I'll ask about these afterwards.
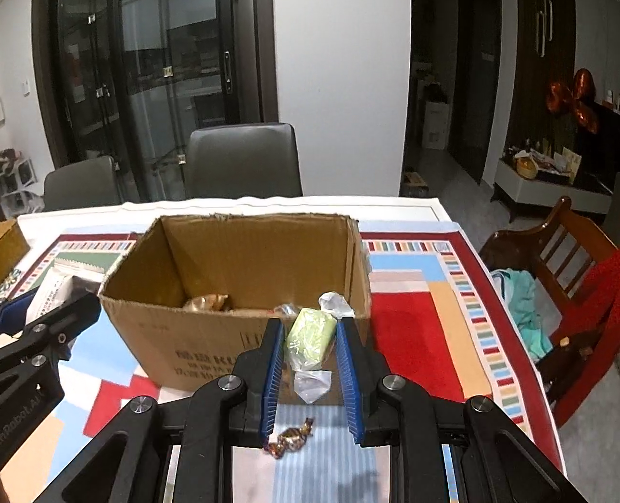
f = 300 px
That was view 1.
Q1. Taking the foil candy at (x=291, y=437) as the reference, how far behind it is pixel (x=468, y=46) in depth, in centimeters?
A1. 201.3cm

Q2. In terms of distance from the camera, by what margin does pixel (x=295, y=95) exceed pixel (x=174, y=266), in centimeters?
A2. 82.9cm

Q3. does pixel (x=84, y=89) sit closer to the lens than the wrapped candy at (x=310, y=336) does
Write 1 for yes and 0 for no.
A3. 0

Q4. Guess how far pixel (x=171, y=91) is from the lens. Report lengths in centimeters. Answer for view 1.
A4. 126.8cm

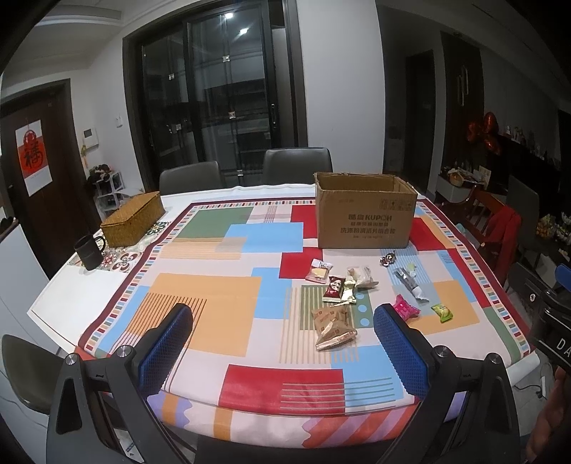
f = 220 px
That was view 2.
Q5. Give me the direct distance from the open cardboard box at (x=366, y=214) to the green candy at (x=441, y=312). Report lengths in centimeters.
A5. 26.6cm

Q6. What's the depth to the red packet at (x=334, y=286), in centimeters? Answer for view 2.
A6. 40.4cm

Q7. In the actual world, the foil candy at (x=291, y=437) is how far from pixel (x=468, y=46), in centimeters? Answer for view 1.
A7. 353.3cm

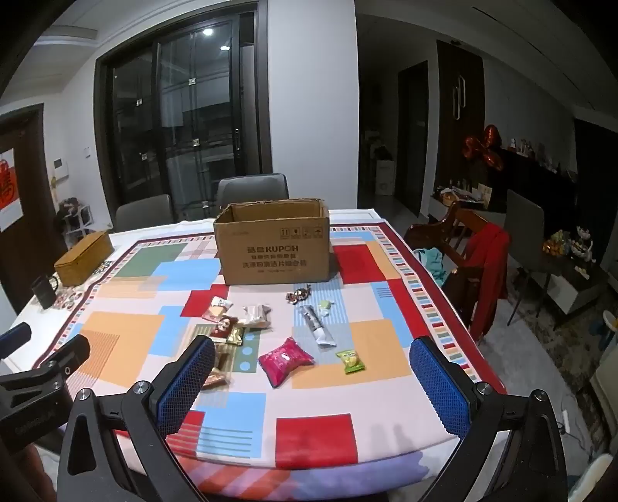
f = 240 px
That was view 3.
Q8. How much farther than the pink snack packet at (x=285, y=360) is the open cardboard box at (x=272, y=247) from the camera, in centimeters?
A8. 14.4cm

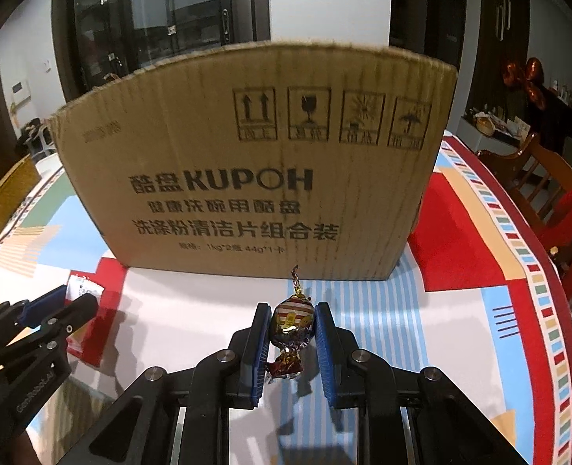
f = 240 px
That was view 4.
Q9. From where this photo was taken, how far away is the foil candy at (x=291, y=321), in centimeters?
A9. 10.3cm

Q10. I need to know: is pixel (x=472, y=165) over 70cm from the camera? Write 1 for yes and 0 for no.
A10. 0

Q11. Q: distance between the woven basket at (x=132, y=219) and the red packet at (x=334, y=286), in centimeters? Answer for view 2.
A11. 65.8cm

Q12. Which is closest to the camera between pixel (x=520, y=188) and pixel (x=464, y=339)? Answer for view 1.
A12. pixel (x=464, y=339)

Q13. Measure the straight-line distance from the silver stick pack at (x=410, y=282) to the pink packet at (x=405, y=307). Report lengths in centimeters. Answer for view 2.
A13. 8.6cm

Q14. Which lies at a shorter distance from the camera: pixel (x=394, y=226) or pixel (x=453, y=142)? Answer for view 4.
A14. pixel (x=394, y=226)

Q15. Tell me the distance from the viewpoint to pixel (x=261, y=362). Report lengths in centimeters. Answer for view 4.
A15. 7.6cm

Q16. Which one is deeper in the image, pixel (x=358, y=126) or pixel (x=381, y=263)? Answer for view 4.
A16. pixel (x=381, y=263)

